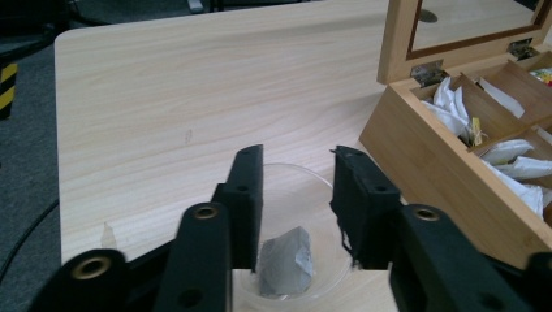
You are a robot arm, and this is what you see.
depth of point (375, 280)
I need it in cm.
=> The camera is 21.4 centimeters from point (375, 280).
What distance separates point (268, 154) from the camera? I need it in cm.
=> Roughly 27.4 centimeters from the viewpoint.
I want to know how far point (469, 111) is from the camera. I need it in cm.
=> Depth: 26.0 centimeters.
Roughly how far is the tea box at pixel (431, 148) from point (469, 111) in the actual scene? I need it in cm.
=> Around 8.1 centimeters, point to point.
